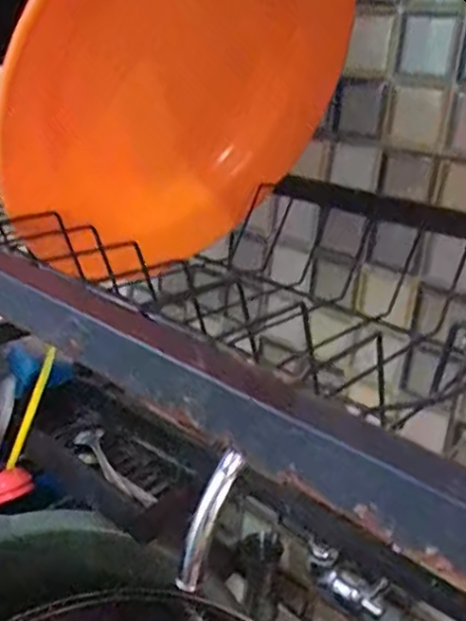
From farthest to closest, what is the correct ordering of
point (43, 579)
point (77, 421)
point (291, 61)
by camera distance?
point (77, 421) → point (43, 579) → point (291, 61)

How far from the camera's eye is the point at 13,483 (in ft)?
1.746

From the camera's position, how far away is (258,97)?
0.355m

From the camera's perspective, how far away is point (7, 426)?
1.909ft

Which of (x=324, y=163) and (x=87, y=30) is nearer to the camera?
(x=87, y=30)

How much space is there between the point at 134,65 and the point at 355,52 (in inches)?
10.32

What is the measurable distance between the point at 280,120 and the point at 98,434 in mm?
349

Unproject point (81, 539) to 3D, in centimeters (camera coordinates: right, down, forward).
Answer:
(-11.8, 17.8, 49.7)

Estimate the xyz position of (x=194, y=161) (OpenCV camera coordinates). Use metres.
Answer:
(-0.022, -0.086, 0.359)

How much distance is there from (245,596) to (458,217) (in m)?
0.456

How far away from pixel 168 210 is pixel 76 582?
312mm

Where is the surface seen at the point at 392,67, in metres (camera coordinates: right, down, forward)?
(0.123, -0.187, 0.473)

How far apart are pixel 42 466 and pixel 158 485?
137mm

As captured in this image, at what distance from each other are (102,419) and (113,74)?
44.0 centimetres

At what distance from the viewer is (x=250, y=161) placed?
0.386 m

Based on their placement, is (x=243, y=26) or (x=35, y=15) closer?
(x=35, y=15)

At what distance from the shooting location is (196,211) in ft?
1.271

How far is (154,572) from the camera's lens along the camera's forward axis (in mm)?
520

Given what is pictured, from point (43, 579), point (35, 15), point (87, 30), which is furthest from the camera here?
point (43, 579)

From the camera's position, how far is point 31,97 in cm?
24.0

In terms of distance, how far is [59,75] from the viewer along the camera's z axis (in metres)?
0.244

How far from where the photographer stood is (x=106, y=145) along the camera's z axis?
303 millimetres

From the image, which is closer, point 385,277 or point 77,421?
point 385,277
